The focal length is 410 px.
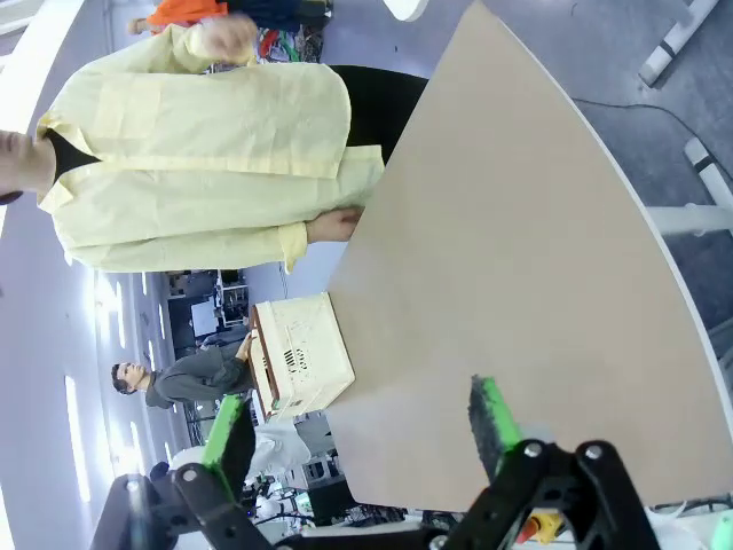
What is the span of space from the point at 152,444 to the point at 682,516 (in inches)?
227.28

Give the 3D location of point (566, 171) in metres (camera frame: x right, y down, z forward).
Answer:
(0.199, -0.111, 0.364)

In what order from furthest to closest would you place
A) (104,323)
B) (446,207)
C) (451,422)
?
(104,323), (451,422), (446,207)

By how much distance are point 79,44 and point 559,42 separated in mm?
4693

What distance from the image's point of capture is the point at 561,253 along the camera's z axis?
0.389 m

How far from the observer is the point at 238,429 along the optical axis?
0.401 ft

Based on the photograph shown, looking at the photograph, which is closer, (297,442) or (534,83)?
(534,83)

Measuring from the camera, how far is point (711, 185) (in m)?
0.756

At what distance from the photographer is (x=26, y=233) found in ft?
8.139

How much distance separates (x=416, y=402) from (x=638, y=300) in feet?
1.610

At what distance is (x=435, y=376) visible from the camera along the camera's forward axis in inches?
25.86

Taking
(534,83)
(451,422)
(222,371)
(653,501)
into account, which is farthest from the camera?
(222,371)

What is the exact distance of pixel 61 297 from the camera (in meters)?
2.999

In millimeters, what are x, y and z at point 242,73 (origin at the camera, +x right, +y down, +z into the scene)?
(-231, -392, 680)

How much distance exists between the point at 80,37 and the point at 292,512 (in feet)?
17.079

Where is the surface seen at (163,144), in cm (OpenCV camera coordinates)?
(-35.8, -24.5, 64.1)

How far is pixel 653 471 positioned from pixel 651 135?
3.293 feet

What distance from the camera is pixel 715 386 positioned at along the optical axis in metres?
0.242

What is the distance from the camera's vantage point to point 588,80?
105.3 cm

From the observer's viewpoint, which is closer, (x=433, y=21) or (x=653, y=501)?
(x=653, y=501)

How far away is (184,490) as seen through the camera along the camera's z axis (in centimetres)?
8.7

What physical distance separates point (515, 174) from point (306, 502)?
3026 mm

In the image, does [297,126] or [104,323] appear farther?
[104,323]
